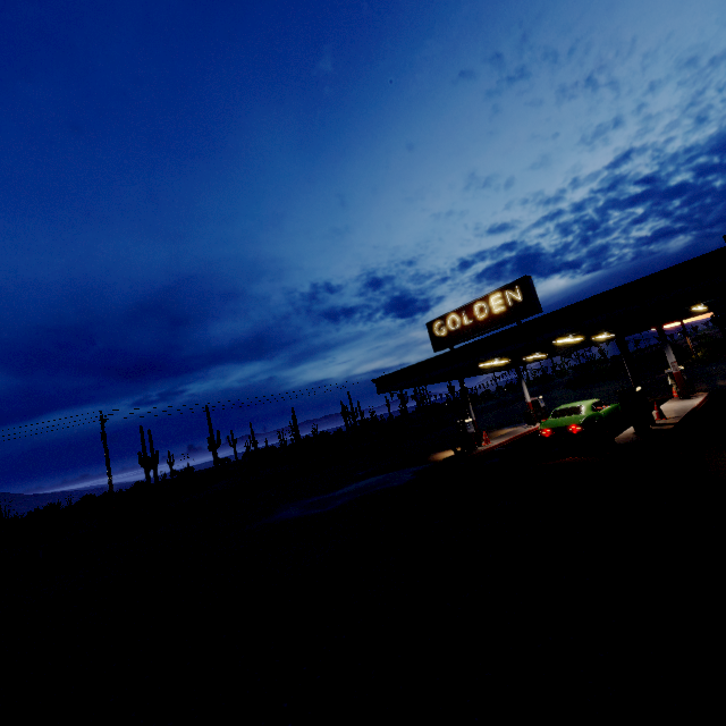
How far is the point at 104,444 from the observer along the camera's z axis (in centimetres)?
2925

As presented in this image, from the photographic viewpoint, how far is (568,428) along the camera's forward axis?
1370 centimetres

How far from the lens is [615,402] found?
984 inches

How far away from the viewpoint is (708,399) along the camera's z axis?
1700 cm

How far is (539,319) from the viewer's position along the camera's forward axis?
1209 cm

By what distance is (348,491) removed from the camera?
1608cm

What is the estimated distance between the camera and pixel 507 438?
754 inches

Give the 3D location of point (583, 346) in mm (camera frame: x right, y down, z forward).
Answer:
(14094, -1051, 23188)

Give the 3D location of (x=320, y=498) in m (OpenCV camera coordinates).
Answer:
(-1.89, 6.02, 16.12)

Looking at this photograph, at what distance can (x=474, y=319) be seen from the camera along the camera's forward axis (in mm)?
16297

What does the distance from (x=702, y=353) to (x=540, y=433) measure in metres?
33.7

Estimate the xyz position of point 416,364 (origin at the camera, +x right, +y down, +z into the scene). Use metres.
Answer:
(2.42, 0.08, 16.30)

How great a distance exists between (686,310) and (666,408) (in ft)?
17.2

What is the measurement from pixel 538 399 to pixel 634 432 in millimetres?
10581

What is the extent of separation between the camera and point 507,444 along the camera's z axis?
18578 mm

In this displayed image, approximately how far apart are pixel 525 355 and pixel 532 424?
180 inches
